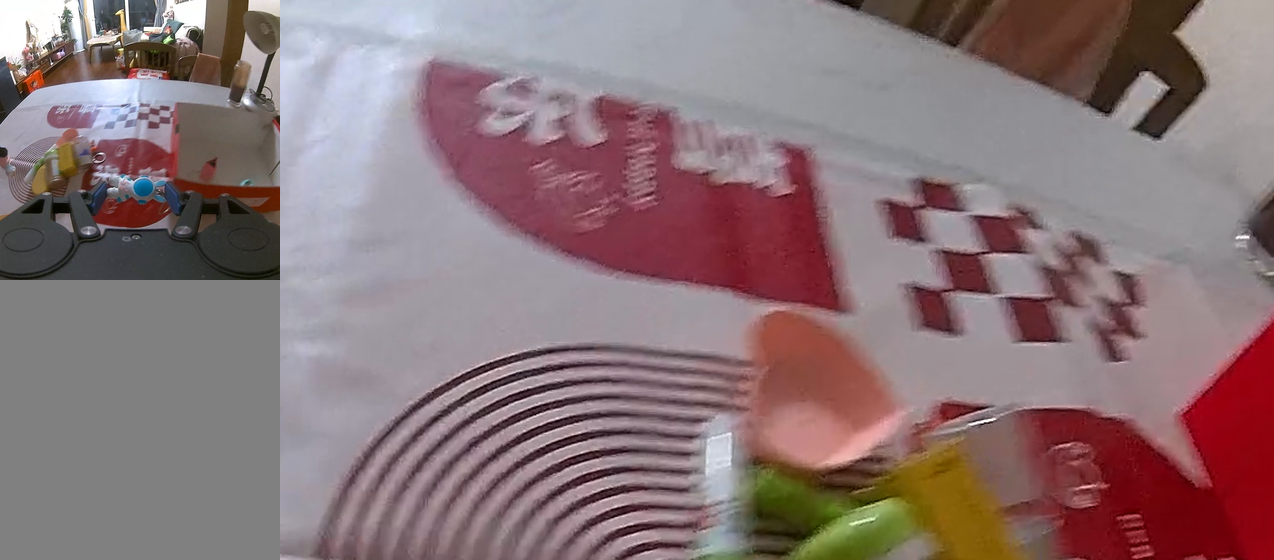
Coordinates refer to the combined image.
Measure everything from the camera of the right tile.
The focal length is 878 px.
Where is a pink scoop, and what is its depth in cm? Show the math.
Location: (816, 392)
Endpoints: (751, 387), (896, 399)
Apparent size = √((896 − 751)² + (399 − 387)²) = 145 px
Physical size ≈ 6.0 cm
Depth = focal length × physical size ÷ apparent size = 878 × 6.0 ÷ 145 = 36.3 cm
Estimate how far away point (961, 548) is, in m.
0.293
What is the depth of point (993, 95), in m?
0.665
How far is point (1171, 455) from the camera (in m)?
0.474
